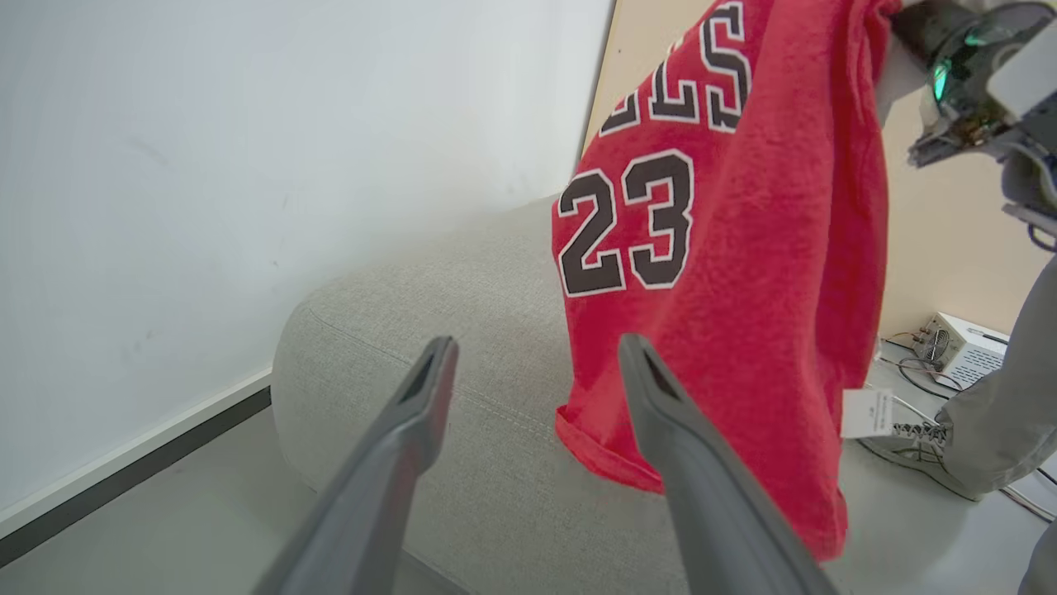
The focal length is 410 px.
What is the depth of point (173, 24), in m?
0.396
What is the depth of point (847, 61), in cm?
15.4
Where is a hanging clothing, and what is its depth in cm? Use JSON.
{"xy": [727, 289], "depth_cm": 17.1}
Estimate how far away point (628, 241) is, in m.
0.237
